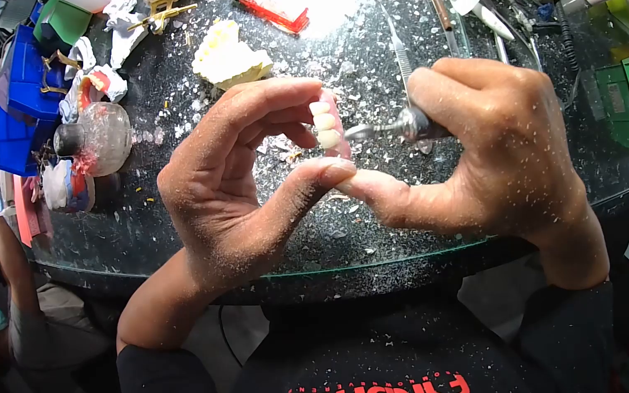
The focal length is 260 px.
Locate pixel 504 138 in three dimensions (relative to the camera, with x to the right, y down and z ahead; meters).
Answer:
(0.071, -0.022, 0.074)

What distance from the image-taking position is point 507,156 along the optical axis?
0.253 ft

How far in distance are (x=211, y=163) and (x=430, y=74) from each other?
106 millimetres

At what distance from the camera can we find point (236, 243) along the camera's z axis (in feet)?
0.386

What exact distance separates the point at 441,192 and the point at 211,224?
0.106m

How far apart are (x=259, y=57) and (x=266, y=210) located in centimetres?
13.1

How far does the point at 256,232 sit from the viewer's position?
0.116 meters

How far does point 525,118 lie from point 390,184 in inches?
2.55

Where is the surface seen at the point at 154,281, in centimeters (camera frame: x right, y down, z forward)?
(-13.9, 7.3, 17.9)

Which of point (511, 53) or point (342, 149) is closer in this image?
point (342, 149)

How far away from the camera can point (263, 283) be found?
9.09 inches

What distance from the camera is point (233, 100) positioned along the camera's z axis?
0.098 metres

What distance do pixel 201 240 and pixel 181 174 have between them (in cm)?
3.4

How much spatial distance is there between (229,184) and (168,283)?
0.097 meters

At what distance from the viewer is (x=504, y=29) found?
0.476 feet

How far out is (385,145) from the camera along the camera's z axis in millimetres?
198

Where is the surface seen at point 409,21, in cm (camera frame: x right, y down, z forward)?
(7.9, -15.6, 17.4)

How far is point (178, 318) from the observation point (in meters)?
0.178

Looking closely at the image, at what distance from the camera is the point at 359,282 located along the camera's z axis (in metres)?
0.223
